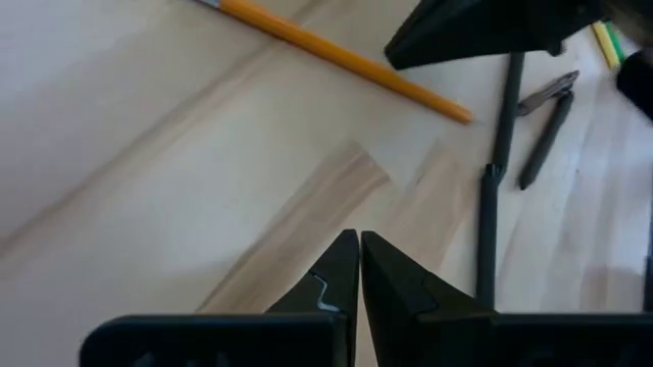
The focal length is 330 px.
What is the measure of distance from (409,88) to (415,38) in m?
0.035

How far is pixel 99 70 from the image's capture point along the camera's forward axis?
0.113m

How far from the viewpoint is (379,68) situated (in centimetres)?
18.1

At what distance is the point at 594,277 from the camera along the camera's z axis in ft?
0.846

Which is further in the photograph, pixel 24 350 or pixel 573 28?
pixel 573 28

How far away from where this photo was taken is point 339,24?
0.574 feet

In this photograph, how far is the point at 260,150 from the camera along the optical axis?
13.8 cm

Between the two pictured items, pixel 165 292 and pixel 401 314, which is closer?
pixel 401 314

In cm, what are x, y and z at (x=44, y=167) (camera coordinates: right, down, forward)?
(-8.7, -0.6, 10.0)

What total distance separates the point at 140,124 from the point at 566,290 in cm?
28.3

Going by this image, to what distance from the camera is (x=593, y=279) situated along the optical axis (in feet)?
0.842

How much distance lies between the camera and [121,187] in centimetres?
11.0

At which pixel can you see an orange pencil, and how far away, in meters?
(337, 55), 0.166 meters

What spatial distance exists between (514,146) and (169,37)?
0.231 m

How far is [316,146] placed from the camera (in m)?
0.153

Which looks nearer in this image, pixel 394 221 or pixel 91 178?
pixel 91 178

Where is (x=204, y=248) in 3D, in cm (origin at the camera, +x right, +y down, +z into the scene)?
(-4.5, 2.2, 11.9)
